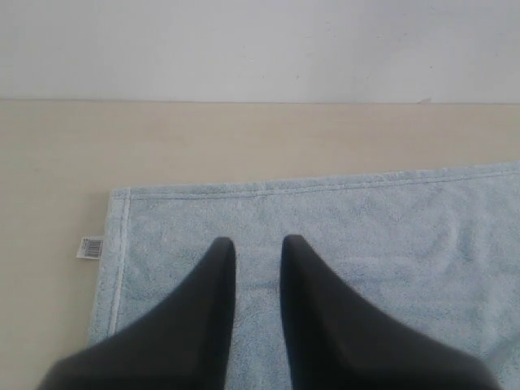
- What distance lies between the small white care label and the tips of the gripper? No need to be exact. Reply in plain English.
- The small white care label sits 33 centimeters from the gripper's fingertips.
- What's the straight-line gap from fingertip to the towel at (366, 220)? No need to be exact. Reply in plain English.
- The towel lies roughly 35 centimeters from the fingertips.
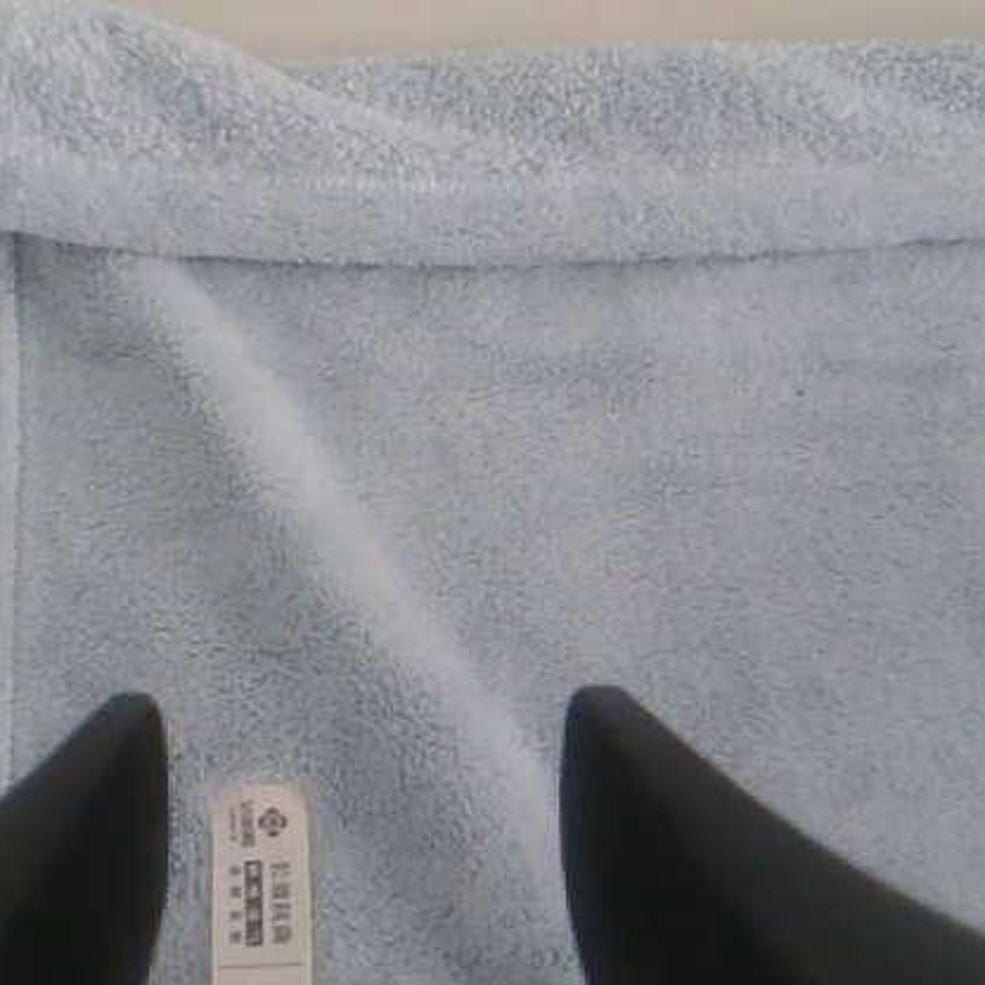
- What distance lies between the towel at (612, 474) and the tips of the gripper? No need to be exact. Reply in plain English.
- The towel at (612, 474) sits 16 centimeters from the gripper's fingertips.
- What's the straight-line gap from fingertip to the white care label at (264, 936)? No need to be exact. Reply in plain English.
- The white care label at (264, 936) lies roughly 14 centimeters from the fingertips.
